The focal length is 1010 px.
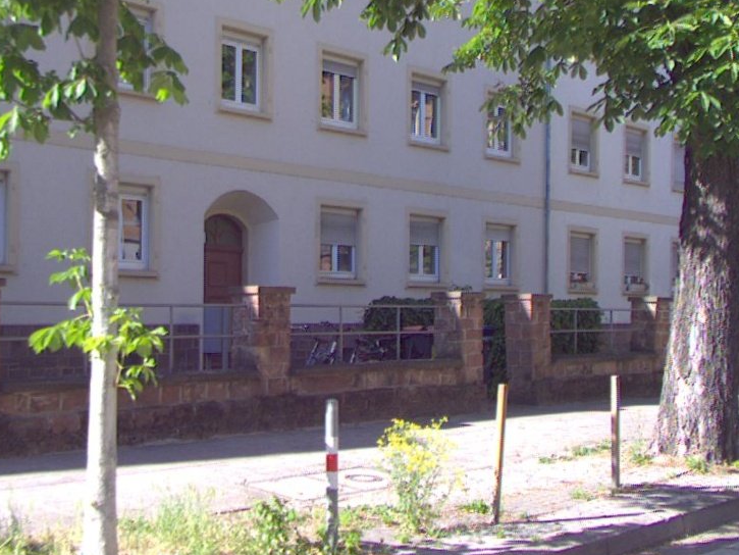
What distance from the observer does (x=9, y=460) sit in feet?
28.4

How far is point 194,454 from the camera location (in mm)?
9403

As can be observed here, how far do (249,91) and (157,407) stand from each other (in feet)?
35.7

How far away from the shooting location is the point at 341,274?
21.0 meters

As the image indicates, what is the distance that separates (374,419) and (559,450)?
2.91 meters

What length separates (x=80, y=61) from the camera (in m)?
5.00

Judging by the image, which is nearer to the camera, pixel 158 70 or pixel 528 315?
pixel 158 70

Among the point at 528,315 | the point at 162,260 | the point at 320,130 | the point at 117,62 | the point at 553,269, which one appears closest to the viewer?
the point at 117,62

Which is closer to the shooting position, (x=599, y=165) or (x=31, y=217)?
(x=31, y=217)

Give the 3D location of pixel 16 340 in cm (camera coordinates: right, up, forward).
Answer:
(-554, -95, 1535)

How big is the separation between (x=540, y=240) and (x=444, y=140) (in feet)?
13.7

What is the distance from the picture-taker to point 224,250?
19.4 metres

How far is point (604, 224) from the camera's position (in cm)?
2803

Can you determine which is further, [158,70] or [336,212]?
[336,212]

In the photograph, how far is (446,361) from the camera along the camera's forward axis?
13.5m

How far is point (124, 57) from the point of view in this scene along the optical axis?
5.46 m

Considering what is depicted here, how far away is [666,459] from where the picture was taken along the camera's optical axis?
931 centimetres

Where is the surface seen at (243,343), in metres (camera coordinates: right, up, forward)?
(-1.46, -0.72, 11.44)

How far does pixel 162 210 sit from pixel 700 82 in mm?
10695

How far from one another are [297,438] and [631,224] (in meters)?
20.3

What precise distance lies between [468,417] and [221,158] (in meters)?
7.82

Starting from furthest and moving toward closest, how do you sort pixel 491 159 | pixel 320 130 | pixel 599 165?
pixel 599 165 > pixel 491 159 > pixel 320 130

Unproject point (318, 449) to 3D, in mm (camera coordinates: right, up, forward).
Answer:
(-518, -1633, 9985)
